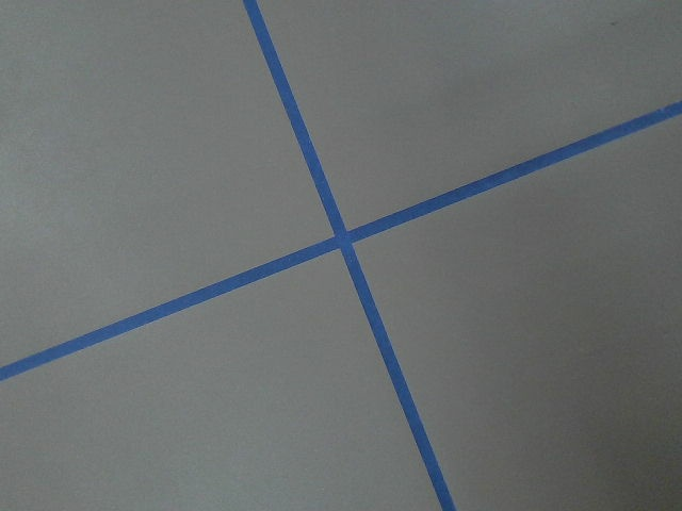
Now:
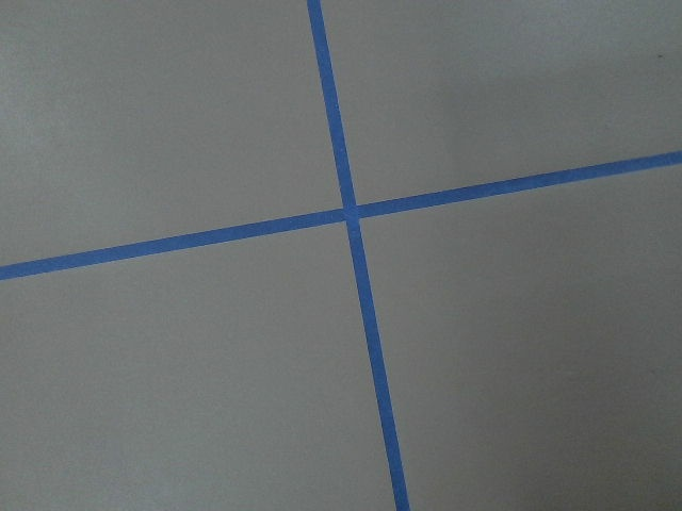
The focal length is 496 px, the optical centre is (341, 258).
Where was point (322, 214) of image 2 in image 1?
[317, 246]
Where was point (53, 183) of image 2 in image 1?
[70, 268]
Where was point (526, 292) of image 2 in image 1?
[526, 280]
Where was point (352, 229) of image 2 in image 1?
[347, 254]
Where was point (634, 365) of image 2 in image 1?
[646, 330]
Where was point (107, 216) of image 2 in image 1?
[123, 288]
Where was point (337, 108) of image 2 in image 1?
[310, 144]
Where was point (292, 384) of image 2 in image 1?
[321, 409]
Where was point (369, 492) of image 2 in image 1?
[413, 496]
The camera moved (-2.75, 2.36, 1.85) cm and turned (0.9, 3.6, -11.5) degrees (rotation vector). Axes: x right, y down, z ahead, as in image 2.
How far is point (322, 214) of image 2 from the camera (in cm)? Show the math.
Same point in image 1: (317, 246)
Lens distortion: small
With the camera's turn undone = (317, 246) rotated by (-0.9, -3.6, 11.5) degrees = (288, 246)
Shift in x = 288 - 322 = -34 px
Pixels from centre = 288 - 341 = -53 px
Depth = (focal length * move right - pixels from centre * move ahead) / shift = (496 * (-2.75) - (-53) * 1.85) / (-34) = (-1364 - (-98.05)) / (-34) = -1265.95 / (-34) = 37.2 cm
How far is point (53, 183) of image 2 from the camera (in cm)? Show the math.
Same point in image 1: (70, 268)
Lens distortion: small
With the camera's turn undone = (70, 268) rotated by (-0.9, -3.6, 11.5) degrees = (31, 217)
Shift in y = 217 - 183 = 34 px
Pixels from centre = 217 - 258 = -41 px
Depth = (focal length * move down - pixels from centre * move ahead) / shift = (496 * 2.36 - (-41) * 1.85) / 34 = (1170.56 - (-75.85)) / 34 = 1246.41 / 34 = 36.7 cm
